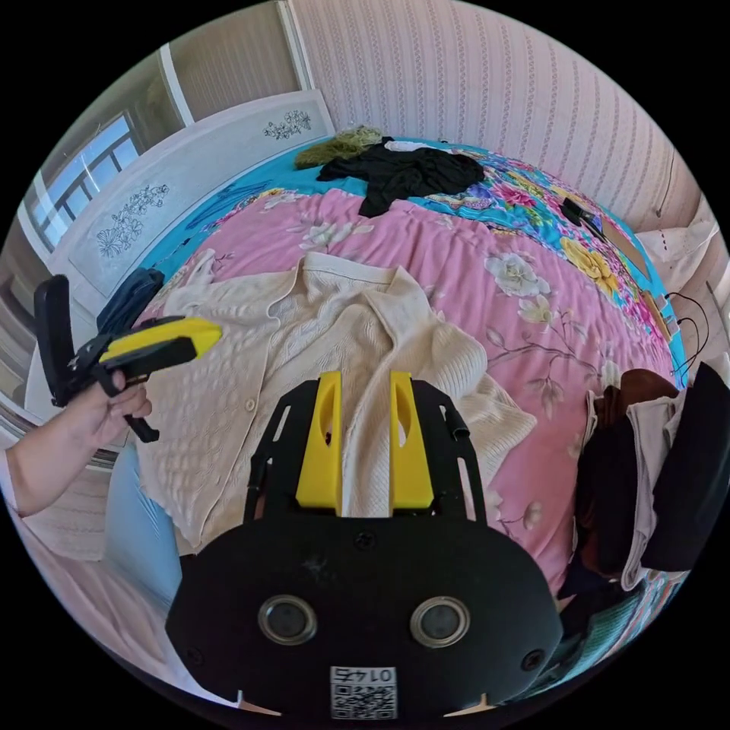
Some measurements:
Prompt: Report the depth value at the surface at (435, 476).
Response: 6.5 centimeters

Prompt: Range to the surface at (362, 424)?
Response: 22.9 centimeters

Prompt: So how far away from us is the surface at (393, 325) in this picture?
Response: 25.1 centimeters

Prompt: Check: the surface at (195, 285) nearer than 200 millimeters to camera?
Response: nope

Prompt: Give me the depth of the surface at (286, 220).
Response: 42.7 centimeters

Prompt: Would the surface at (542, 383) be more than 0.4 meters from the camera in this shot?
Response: nope

